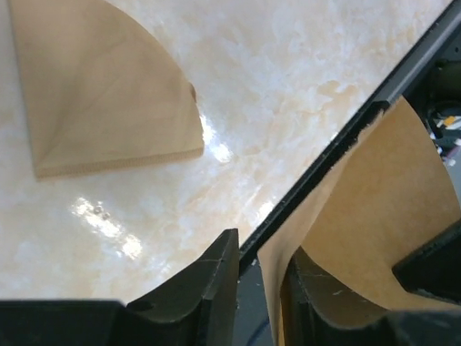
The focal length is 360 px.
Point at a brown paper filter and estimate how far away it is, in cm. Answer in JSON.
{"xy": [109, 99], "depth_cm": 22.6}
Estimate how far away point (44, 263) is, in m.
0.227
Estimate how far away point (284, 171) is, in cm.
32.6
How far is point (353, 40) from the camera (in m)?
0.341
